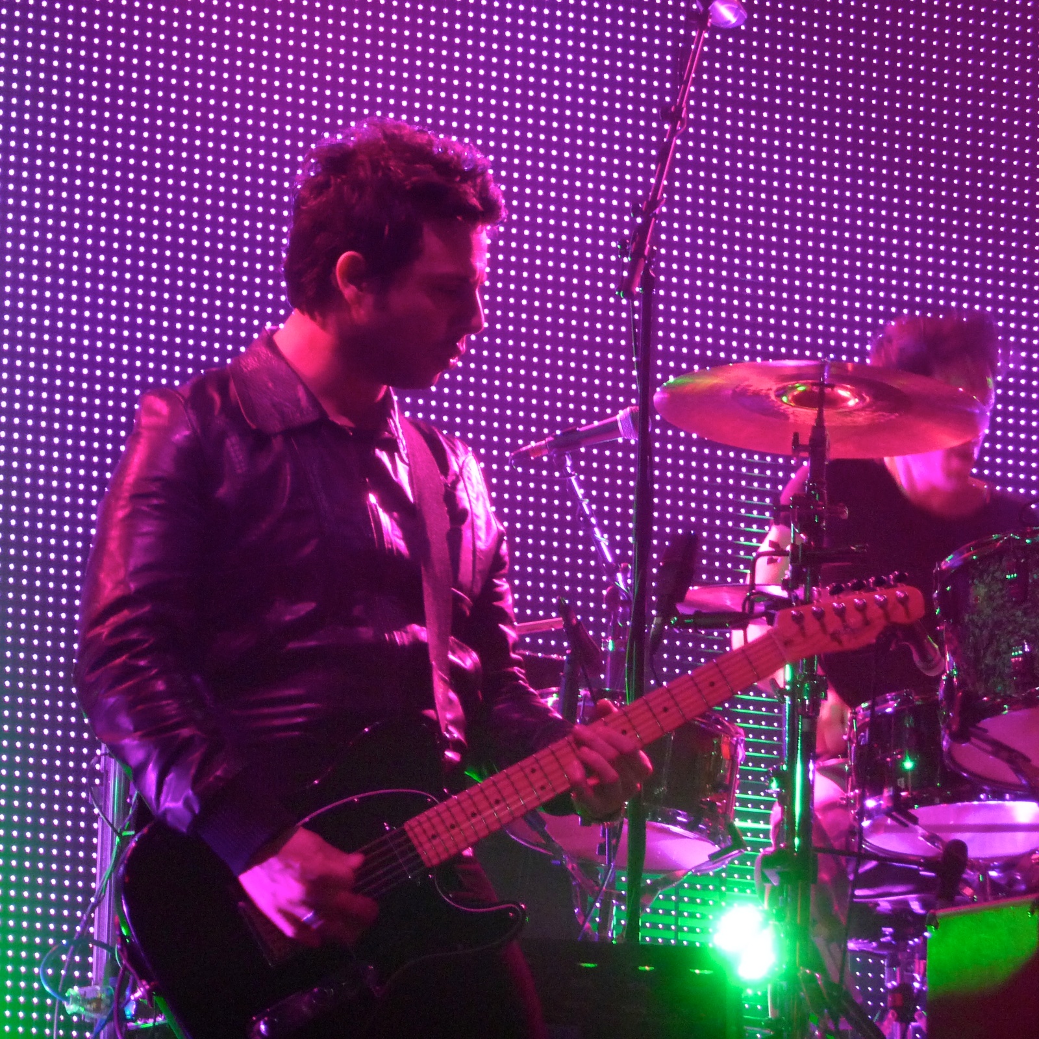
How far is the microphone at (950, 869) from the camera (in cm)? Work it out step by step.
Opposite edges: (959, 839), (940, 907)
True span parallel to the image plane ≈ 22.8 cm
Apparent span = √((959 - 940)² + (907 - 839)²) = 71 px
Focal length ≈ 2340 px
Distance = focal length × true span / apparent span = 2340 × 22.8 / 71 = 751.4 cm
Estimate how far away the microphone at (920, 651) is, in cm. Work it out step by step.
Opposite edges: (908, 624), (938, 675)
True span parallel to the image plane ≈ 18.5 cm
Apparent span = √((938 - 908)² + (675 - 624)²) = 59 px
Distance = focal length × true span / apparent span = 2340 × 18.5 / 59 = 733.7 cm
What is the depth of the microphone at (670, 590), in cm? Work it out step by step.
Opposite edges: (690, 531), (650, 663)
True span parallel to the image plane ≈ 37.0 cm
Apparent span = √((690 - 650)² + (663 - 531)²) = 138 px
Distance = focal length × true span / apparent span = 2340 × 37.0 / 138 = 627.4 cm
